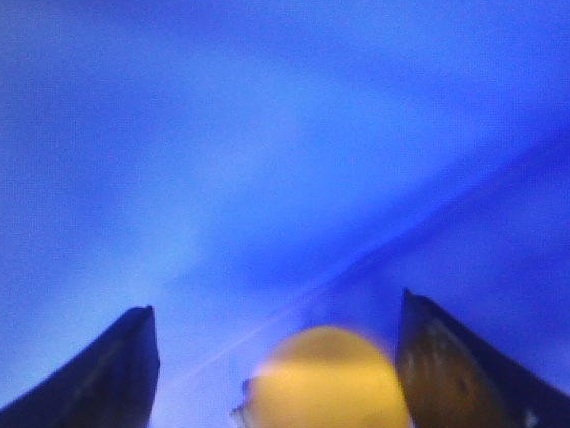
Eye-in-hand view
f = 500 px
**is the point seen at (330, 388) on the gripper's right side**
Yes.

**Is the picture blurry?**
Yes, the picture is blurry.

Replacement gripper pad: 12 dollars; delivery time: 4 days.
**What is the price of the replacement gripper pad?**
12 dollars

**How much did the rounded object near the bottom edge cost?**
Can't tell from the photo.

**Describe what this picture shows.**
A blurry close-up shows a rounded orange-yellow object between two dark gripper fingers, against a bright blue background with a darker diagonal band.

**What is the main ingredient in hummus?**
Chickpeas

